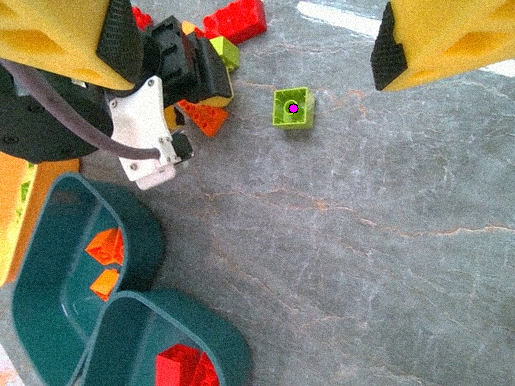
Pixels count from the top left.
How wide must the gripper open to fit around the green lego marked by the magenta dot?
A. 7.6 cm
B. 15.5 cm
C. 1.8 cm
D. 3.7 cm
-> D
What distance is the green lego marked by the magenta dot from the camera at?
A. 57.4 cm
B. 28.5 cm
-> B
